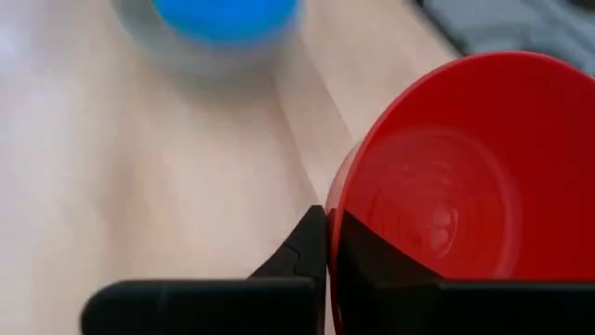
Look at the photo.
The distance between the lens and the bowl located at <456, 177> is 6 inches.
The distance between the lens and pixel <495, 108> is 5 inches.
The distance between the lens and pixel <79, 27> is 12 inches.
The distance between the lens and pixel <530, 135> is 5 inches.
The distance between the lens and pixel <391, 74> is 11 inches.
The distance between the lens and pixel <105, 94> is 10 inches.
